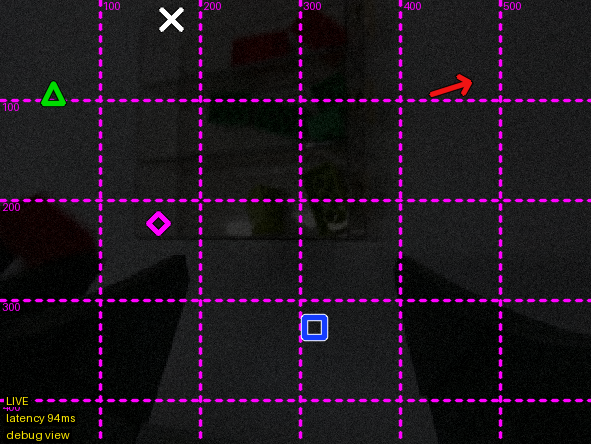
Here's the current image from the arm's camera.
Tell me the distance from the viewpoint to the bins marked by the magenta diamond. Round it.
42 centimetres
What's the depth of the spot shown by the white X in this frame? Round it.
38 centimetres
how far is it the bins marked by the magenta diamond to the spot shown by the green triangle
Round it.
28 centimetres
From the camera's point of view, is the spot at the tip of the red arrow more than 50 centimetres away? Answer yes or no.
no
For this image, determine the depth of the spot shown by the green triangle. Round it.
51 centimetres
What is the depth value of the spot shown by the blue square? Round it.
36 centimetres
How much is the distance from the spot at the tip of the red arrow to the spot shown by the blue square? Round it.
27 centimetres
